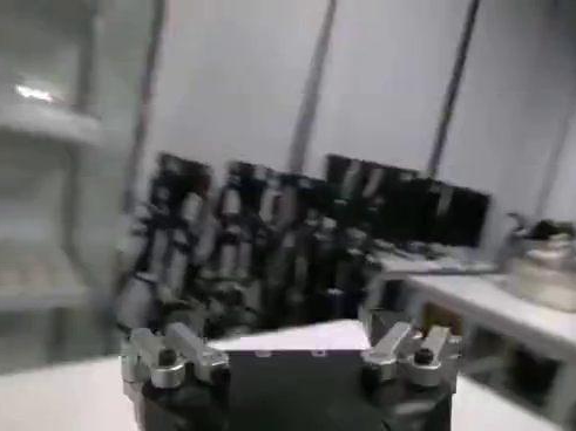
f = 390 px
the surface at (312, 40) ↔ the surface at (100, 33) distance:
3.7 ft
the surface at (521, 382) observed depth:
7.9 ft
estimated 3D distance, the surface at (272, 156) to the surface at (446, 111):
4.9 ft
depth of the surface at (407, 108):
8.1 ft
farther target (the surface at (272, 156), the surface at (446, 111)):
the surface at (446, 111)
